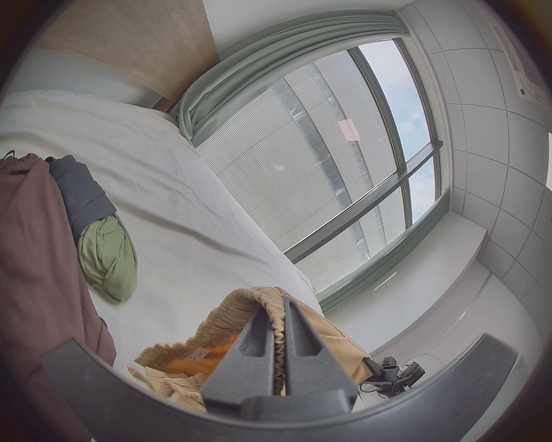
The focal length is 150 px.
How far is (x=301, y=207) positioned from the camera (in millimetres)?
1344

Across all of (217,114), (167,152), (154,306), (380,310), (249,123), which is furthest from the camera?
(380,310)

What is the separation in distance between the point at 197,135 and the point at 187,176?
0.48 m

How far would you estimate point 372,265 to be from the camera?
159.2 centimetres

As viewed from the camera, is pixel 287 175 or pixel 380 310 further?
pixel 380 310

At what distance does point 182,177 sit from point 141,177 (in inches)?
8.89

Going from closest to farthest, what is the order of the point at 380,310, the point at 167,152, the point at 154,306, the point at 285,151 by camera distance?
the point at 154,306
the point at 167,152
the point at 285,151
the point at 380,310

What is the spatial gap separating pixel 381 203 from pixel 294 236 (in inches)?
40.32

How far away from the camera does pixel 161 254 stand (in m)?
0.27

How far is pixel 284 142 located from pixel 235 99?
48.0 centimetres

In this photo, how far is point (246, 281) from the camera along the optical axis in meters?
0.51

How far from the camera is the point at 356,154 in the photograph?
4.007ft

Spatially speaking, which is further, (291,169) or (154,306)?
(291,169)

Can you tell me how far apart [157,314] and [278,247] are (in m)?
1.32

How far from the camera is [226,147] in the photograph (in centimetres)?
101.2

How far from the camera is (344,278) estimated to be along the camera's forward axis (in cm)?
170.2

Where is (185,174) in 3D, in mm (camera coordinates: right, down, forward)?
(-386, -202, 560)

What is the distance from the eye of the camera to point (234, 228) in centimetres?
72.7

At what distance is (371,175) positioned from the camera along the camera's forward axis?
4.407 feet

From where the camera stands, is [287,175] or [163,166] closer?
[163,166]

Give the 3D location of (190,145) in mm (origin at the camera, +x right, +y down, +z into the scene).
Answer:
(-551, -491, 817)

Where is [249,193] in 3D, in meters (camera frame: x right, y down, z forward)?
(-0.215, -0.230, 1.191)

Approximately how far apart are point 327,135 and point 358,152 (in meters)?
0.38
